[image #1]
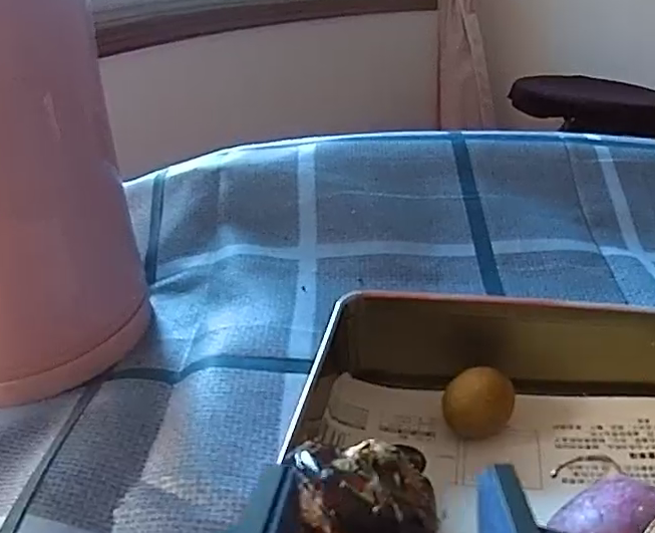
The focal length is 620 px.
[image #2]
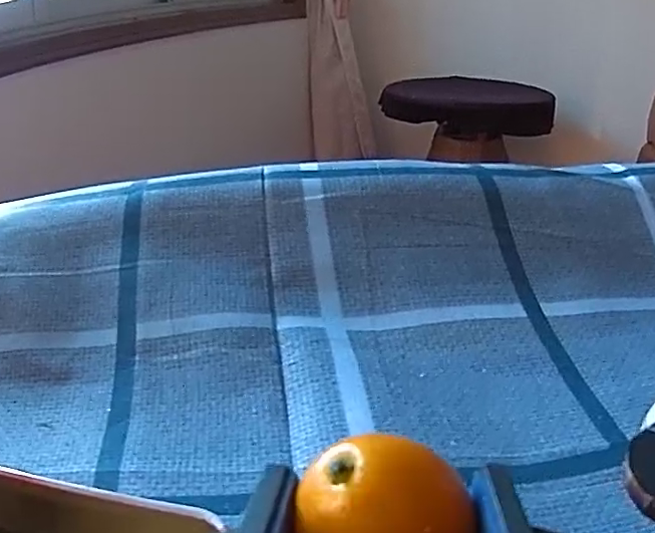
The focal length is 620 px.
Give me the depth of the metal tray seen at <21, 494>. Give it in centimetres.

Roughly 15.9 cm.

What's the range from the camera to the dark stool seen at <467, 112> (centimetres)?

Estimated at 188.5 cm.

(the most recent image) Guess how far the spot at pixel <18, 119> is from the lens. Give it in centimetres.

It's 115.3 cm away.

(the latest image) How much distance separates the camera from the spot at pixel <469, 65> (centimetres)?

Around 231.5 cm.

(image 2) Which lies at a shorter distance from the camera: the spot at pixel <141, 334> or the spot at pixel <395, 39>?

I'd say the spot at pixel <141, 334>.

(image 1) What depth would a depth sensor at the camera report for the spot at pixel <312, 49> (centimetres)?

The camera is 166.3 cm from the spot at pixel <312, 49>.

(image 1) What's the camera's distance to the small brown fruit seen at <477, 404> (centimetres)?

Approximately 21.4 cm.

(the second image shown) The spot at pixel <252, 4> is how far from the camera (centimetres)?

Roughly 190.8 cm from the viewpoint.

